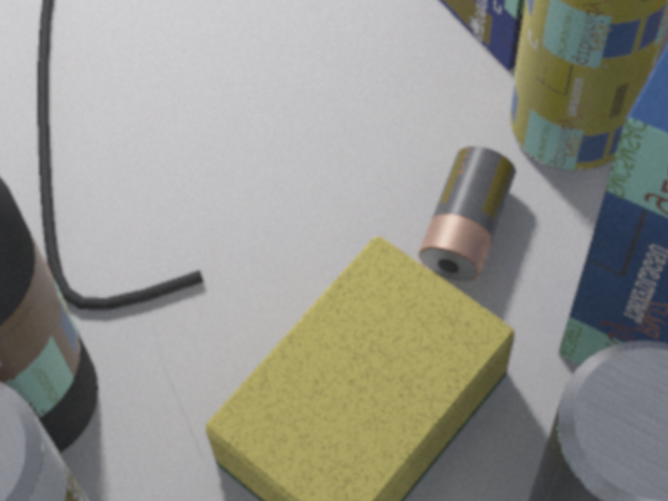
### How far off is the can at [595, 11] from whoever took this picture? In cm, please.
48.0 cm.

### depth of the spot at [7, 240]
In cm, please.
41.2 cm.

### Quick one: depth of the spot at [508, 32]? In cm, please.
58.2 cm.

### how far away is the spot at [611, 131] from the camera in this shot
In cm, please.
55.3 cm.

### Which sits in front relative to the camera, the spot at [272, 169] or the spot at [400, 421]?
The spot at [400, 421].

